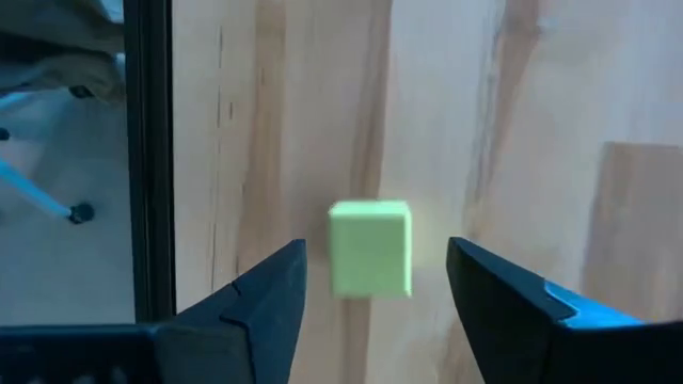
The axial distance from the jaws to the yellow-green cube at column 370, row 244 is 15 millimetres.
The arm's lateral step to align the jaws with the yellow-green cube at column 370, row 244 is 2 millimetres to the left.
